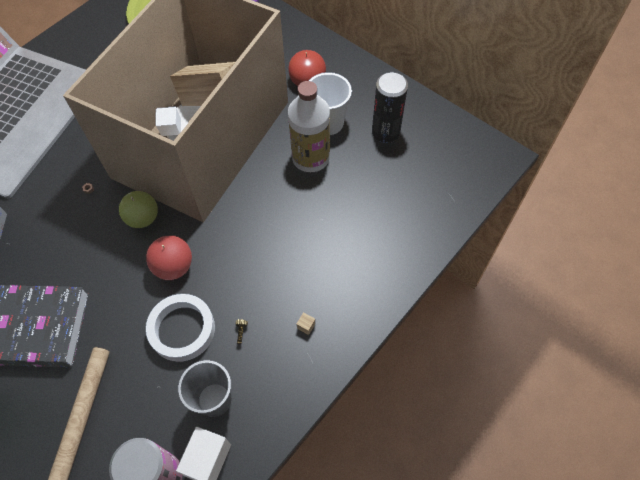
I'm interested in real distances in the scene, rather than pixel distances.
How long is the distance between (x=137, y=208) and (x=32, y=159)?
26.1cm

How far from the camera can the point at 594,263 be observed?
1661 millimetres

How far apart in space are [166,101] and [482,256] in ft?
2.709

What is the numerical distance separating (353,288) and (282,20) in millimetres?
626

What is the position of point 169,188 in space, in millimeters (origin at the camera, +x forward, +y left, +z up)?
(990, 247, 84)

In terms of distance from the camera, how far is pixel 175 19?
1.058 m

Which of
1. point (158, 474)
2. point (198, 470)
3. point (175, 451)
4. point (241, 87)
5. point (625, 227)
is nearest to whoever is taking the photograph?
point (158, 474)

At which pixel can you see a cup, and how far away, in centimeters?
[206,388], 90.5 centimeters

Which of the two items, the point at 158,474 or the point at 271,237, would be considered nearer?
the point at 158,474

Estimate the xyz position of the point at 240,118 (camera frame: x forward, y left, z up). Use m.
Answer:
(1.004, 0.132, 0.202)

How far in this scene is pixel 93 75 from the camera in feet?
3.044

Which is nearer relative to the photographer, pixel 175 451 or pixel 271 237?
pixel 175 451

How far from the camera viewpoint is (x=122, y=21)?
1274 mm

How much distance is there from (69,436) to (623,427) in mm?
1255

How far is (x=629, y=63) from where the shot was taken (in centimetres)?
199.9

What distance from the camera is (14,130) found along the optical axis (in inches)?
44.39

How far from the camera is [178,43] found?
1096mm

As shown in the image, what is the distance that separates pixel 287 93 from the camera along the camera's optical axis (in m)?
1.143
